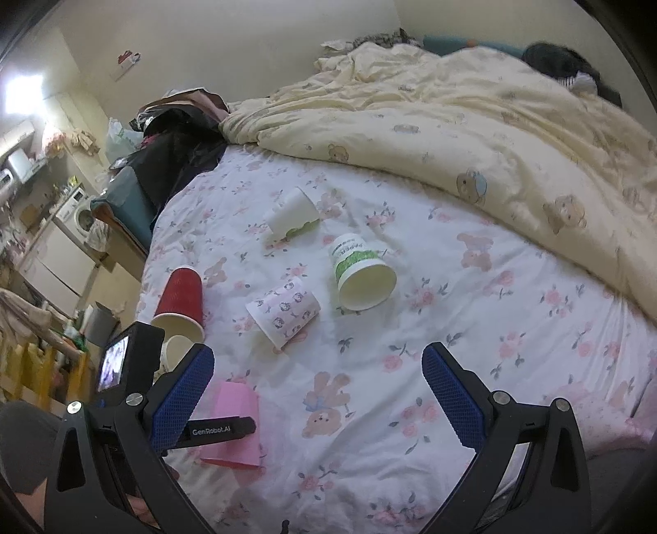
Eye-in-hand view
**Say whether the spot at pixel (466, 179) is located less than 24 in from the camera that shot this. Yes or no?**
Yes

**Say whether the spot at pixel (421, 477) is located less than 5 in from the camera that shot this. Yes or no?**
No

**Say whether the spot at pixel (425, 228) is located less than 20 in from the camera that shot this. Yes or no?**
Yes

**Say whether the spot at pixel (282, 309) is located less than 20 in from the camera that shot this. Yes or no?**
Yes

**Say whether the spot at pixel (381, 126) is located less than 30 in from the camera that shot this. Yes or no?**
Yes

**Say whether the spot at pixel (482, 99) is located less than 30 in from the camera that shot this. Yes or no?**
Yes

